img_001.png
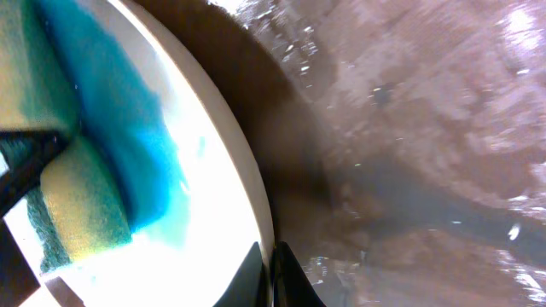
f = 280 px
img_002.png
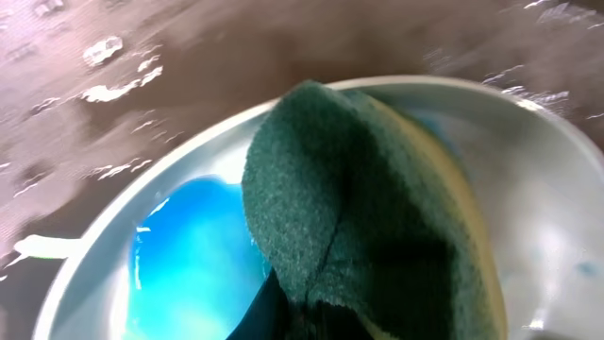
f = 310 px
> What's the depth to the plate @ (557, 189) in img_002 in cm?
about 11.2 centimeters
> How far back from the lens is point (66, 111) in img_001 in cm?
about 12.1 centimeters
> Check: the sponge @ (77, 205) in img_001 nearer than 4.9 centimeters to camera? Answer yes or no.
no
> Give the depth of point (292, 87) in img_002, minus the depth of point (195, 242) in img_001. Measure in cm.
-3.6 centimeters
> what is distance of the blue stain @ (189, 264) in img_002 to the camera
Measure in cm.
about 9.3 centimeters
